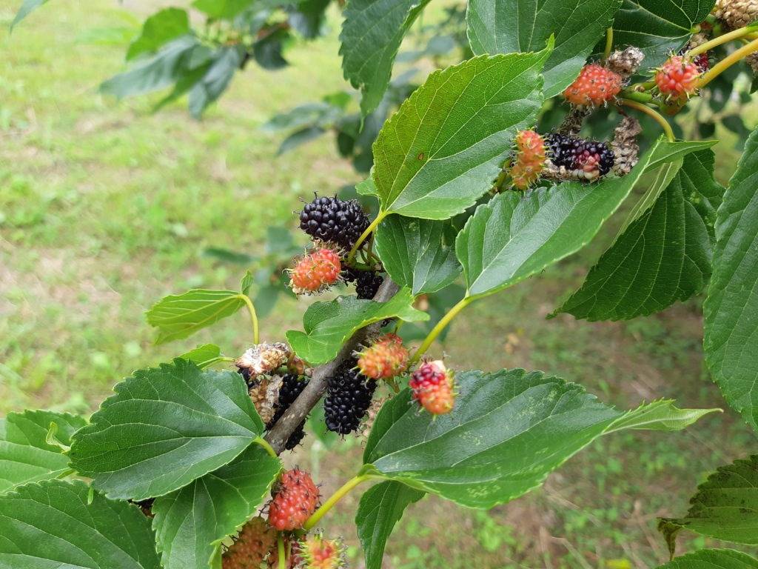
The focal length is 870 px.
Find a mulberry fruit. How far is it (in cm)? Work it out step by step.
Position in the image: (347, 398)
Edges: (340, 433), (355, 359)
Size in pixels = sqrt((355 - 340)^2 + (433 - 359)^2) = 76 px
Actual size ≈ 2.1 cm
Distance = focal length * actual size / size in pixels = 870 * 2.1 / 76 = 24.0 cm
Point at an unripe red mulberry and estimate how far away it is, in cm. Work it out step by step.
Position in the image: (292, 501)
Edges: (280, 530), (306, 472)
Size in pixels = sqrt((306 - 280)^2 + (530 - 472)^2) = 64 px
Actual size ≈ 1.7 cm
Distance = focal length * actual size / size in pixels = 870 * 1.7 / 64 = 23.1 cm
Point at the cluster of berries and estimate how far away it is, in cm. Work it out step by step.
Position in the image: (332, 248)
Edges: (332, 197), (332, 284)
Size in pixels = 284 - 197 = 87 px
Actual size ≈ 2.6 cm
Distance = focal length * actual size / size in pixels = 870 * 2.6 / 87 = 26.0 cm
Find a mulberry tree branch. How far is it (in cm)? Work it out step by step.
Position in the image: (323, 377)
Edges: (272, 445), (396, 284)
Size in pixels = sqrt((396 - 272)^2 + (445 - 284)^2) = 203 px
Actual size ≈ 5.8 cm
Distance = focal length * actual size / size in pixels = 870 * 5.8 / 203 = 24.9 cm
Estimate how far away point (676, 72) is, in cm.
24.6
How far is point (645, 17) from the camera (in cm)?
27.0
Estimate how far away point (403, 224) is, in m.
0.255
